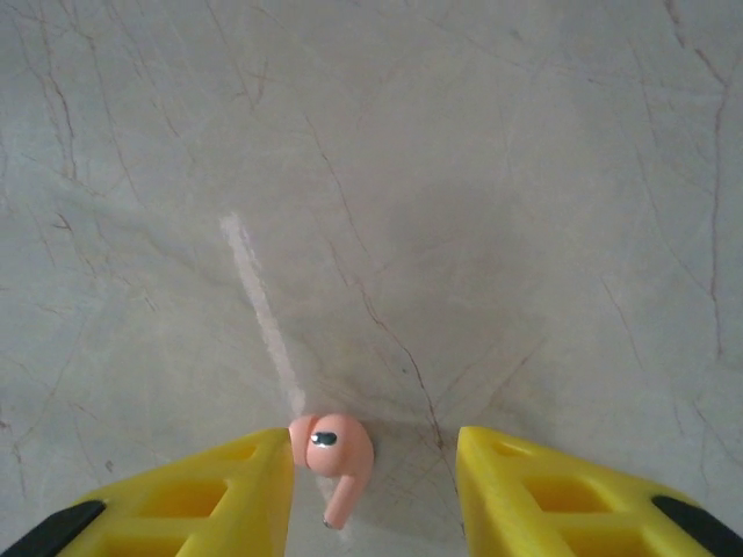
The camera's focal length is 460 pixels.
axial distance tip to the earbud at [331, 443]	0.5 inches
